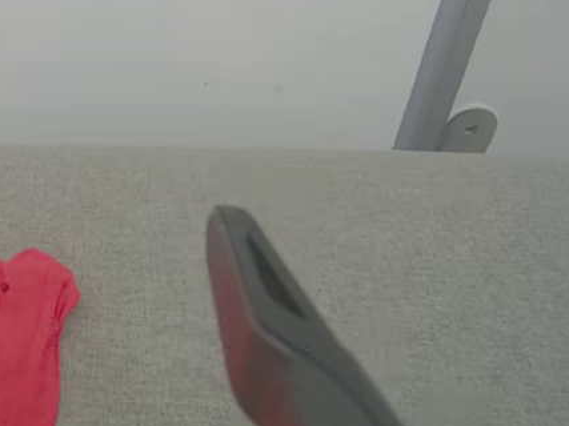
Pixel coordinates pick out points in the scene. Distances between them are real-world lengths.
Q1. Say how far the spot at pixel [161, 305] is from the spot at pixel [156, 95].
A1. About 29.3 centimeters

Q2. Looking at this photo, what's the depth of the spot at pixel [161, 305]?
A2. About 29.6 centimeters

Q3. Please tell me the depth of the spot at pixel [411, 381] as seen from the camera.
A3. About 30.1 centimeters

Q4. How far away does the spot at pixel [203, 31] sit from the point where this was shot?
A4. About 52.0 centimeters

